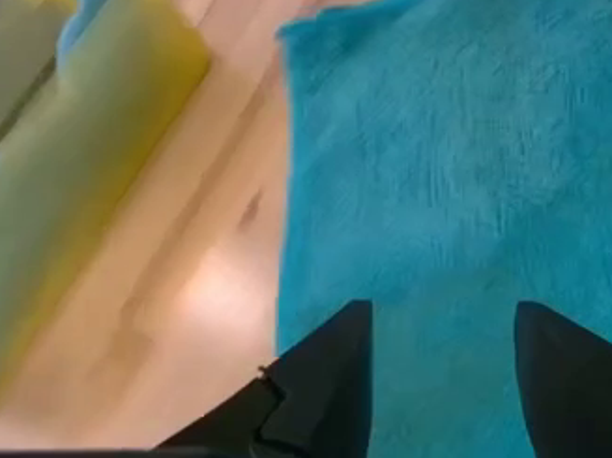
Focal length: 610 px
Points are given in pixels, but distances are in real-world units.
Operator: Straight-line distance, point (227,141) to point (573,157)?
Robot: approx. 18.5 cm
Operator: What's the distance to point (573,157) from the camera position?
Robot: approx. 18.5 cm
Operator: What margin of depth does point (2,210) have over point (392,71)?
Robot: approx. 4.8 cm
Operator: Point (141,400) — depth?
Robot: approx. 26.2 cm
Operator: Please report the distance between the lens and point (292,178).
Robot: approx. 26.4 cm
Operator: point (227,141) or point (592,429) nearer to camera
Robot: point (592,429)
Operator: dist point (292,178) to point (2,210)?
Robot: approx. 14.4 cm
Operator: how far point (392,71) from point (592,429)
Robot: approx. 21.1 cm
